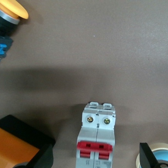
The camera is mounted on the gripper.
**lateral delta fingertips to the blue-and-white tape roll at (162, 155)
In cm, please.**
8.3 cm to the right

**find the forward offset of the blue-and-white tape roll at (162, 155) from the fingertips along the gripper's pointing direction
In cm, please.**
Approximately 1.8 cm

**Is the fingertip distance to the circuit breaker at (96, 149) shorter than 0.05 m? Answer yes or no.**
Yes

